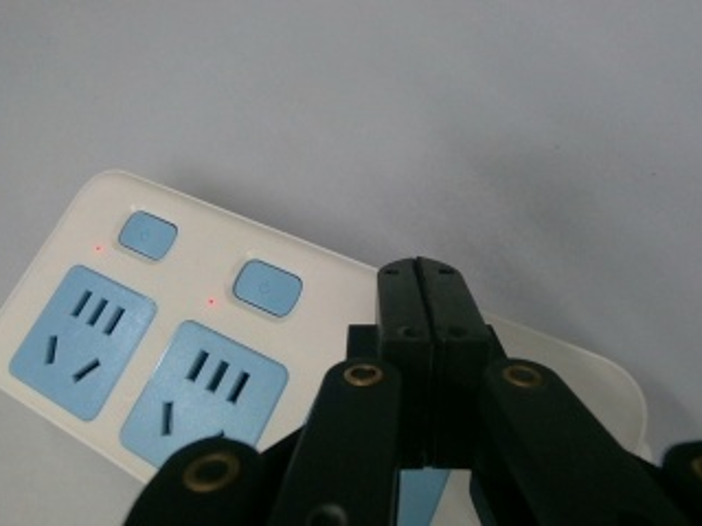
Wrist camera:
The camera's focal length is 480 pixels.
### Tell me the distance from the viewpoint to the power strip at x=152, y=351.
About 126 millimeters

### I want to know how far the spot at x=213, y=77 is from the camera.
About 194 millimeters

### Of the spot at x=7, y=209 and the spot at x=562, y=321, which is a longer way from the camera?
The spot at x=7, y=209

